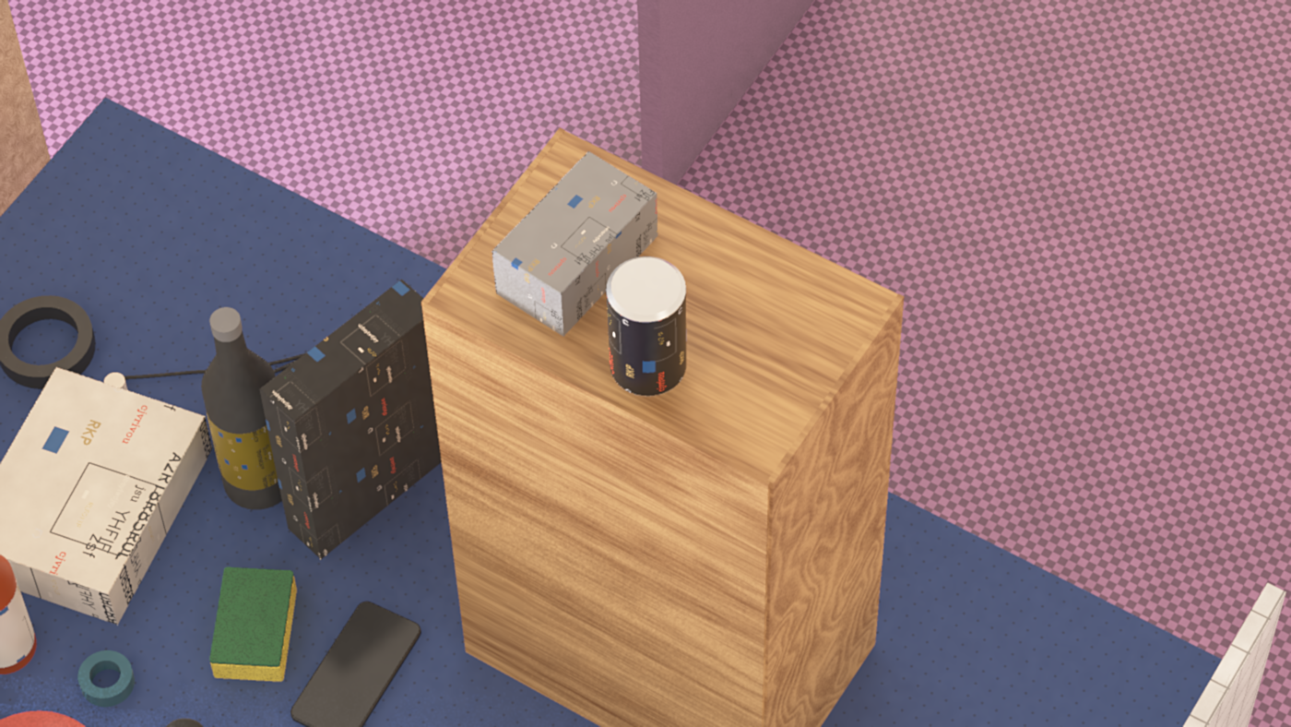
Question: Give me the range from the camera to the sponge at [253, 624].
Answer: The camera is separated from the sponge at [253, 624] by 3.46 m.

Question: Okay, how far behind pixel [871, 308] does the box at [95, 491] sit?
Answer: Seen from the camera, the box at [95, 491] lies further off than pixel [871, 308] by about 0.57 m.

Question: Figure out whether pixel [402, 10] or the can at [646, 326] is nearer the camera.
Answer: Between the can at [646, 326] and pixel [402, 10], the lens is nearest to the can at [646, 326].

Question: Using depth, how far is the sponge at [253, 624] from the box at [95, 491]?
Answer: The 3D distance between the sponge at [253, 624] and the box at [95, 491] comes to 0.22 m.

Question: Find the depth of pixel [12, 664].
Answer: In this image, the depth of pixel [12, 664] is roughly 3.47 m.

